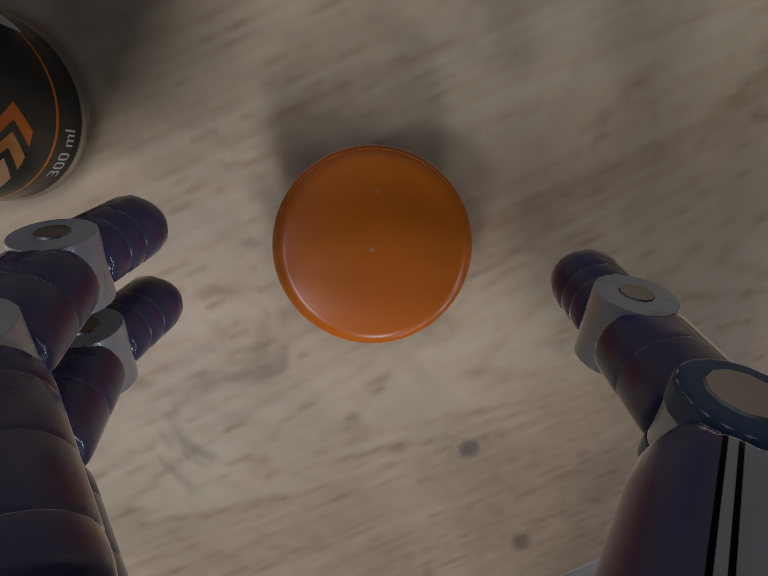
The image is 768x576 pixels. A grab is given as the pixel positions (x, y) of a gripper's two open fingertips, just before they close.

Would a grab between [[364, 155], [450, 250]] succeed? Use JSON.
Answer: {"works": false, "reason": "too_narrow"}

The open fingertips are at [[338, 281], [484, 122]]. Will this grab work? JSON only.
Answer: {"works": false, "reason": "finger_hits_object"}

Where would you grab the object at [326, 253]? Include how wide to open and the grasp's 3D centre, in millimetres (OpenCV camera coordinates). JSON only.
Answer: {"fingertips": [[259, 264], [481, 211]], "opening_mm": 85, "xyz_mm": [-5, -19, 174]}

